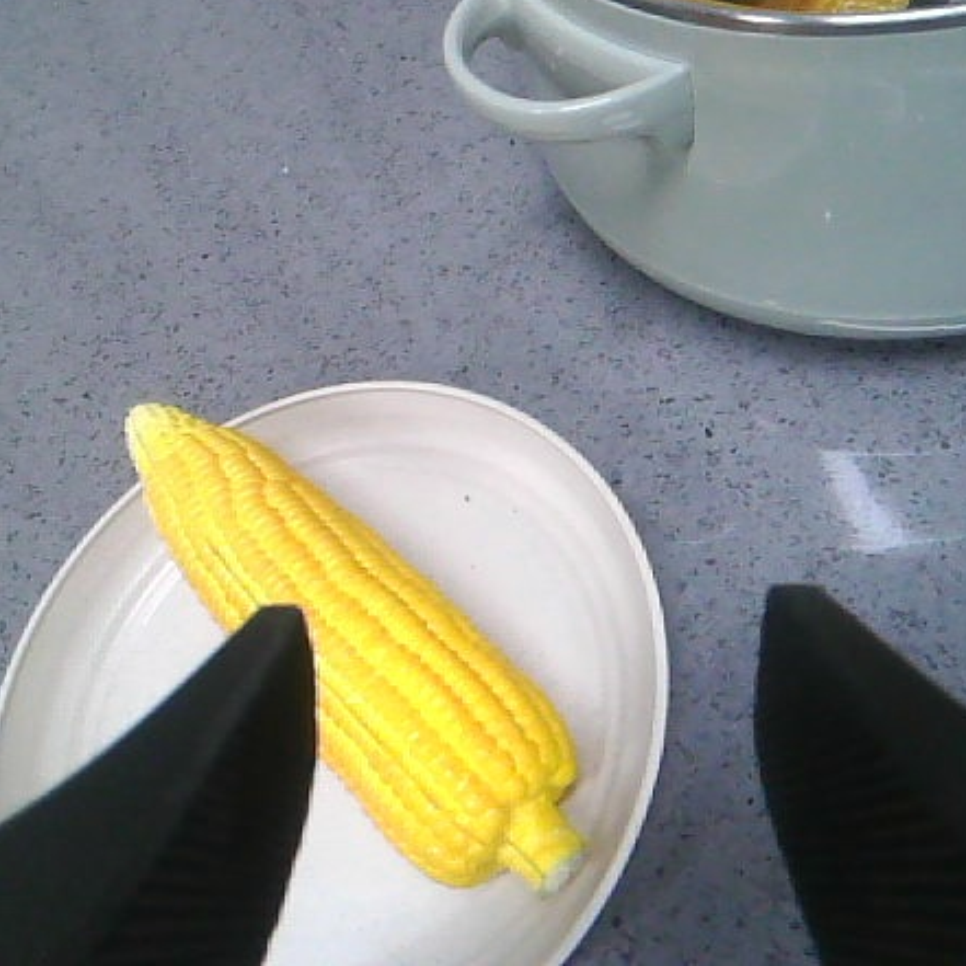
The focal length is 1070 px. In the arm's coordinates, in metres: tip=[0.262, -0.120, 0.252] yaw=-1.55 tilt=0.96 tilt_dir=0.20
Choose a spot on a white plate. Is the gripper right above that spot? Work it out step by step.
White plate: pixel (474, 489)
Where the gripper would land: (700, 895)
Error right in the image ≈ -0.061 m
Error up in the image ≈ 0.119 m
Image right, in the arm's axes = (cos(yaw), sin(yaw)) = (cos(-1.55), sin(-1.55)) = (0.021, -1.000)
Image up, in the arm's axes = (-sin(yaw), cos(yaw)) = (1.000, 0.021)
Move = error right × image right + error up × image up = -0.061 × (0.021, -1.000) + 0.119 × (1.000, 0.021) = (0.118, 0.063) m
New position = tip + move = (0.262, -0.120) + (0.118, 0.063) = (0.380, -0.057) m
Distance to move = √(0.118² + 0.063²) = 0.134 m
Lined up (within 0.02 m)? 0.134 ≥ 0.02, so no
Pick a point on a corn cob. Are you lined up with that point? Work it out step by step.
Corn cob: pixel (450, 745)
Where the gripper would land: (700, 895)
Error right in the image ≈ -0.053 m
Error up in the image ≈ 0.030 m
Image right, in the arm's axes = (cos(yaw), sin(yaw)) = (cos(-1.55), sin(-1.55)) = (0.021, -1.000)
Image up, in the arm's axes = (-sin(yaw), cos(yaw)) = (1.000, 0.021)
Move = error right × image right + error up × image up = -0.053 × (0.021, -1.000) + 0.030 × (1.000, 0.021) = (0.029, 0.054) m
New position = tip + move = (0.262, -0.120) + (0.029, 0.054) = (0.291, -0.066) m
Distance to move = √(0.029² + 0.054²) = 0.061 m
Lined up (within 0.02 m)? 0.061 ≥ 0.02, so no
